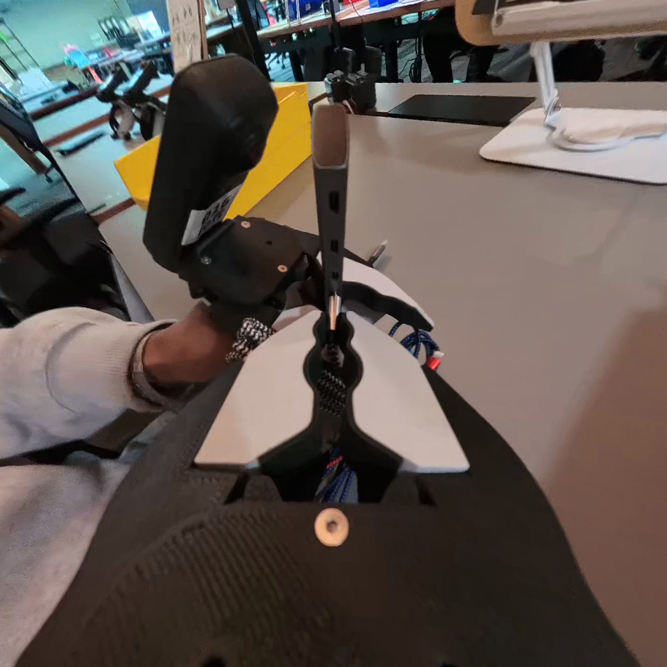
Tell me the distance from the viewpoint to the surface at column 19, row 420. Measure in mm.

The depth is 221 mm.

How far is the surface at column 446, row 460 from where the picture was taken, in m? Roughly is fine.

It's 0.07 m away.

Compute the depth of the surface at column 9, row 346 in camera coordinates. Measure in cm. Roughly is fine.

Roughly 22 cm.

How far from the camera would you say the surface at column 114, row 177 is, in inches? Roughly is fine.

It's roughly 29 in from the lens.

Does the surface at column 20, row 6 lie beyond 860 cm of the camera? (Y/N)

N

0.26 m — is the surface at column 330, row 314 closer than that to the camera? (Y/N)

Y

